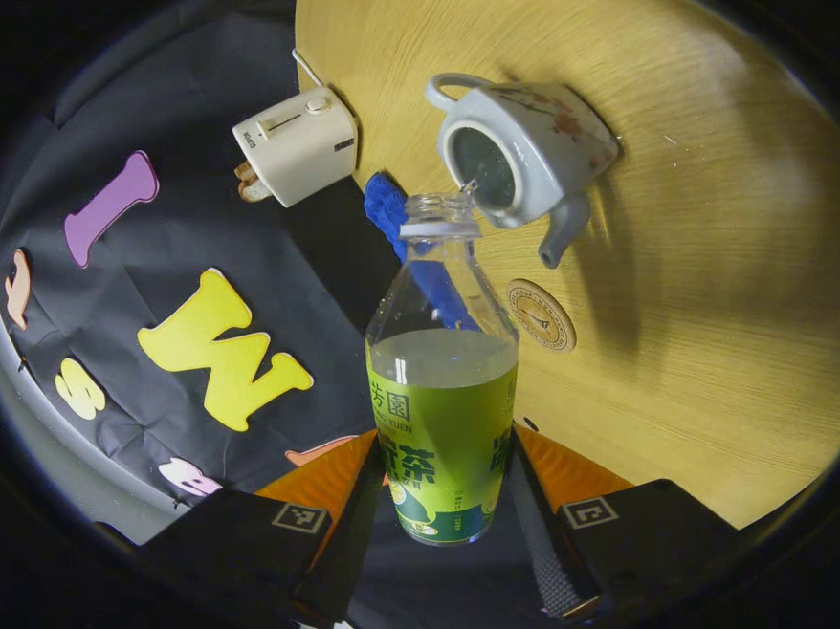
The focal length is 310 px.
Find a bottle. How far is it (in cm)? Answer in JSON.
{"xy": [442, 339], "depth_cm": 9.4}
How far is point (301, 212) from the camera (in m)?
0.52
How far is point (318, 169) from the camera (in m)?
0.39
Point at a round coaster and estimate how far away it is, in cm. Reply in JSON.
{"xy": [540, 313], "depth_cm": 30.9}
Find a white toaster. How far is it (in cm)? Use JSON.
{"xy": [298, 140], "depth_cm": 30.1}
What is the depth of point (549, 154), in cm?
9.3
